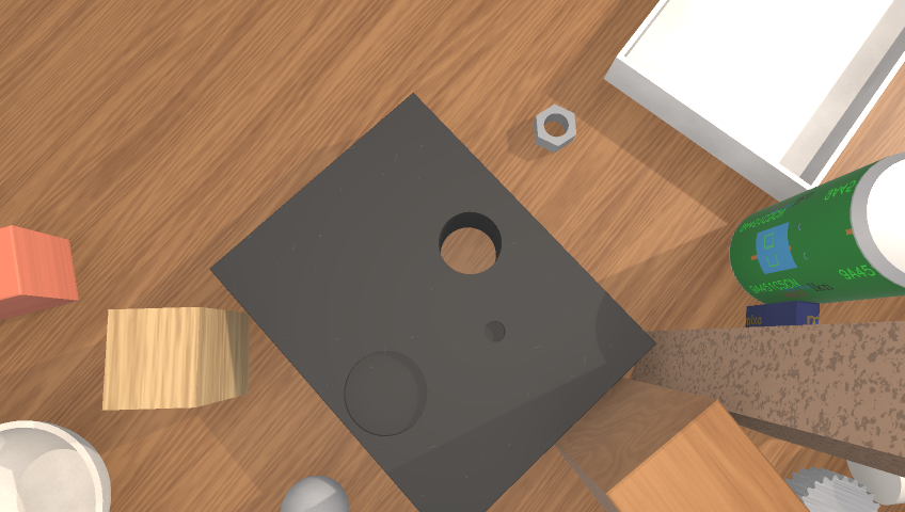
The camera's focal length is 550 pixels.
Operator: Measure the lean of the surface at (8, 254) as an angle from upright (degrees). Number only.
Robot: 89
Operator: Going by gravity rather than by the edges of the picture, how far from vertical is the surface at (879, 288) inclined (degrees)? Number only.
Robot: 0
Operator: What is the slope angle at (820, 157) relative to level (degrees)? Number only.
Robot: 89
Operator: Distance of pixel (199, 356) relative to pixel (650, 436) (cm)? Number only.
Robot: 22.4
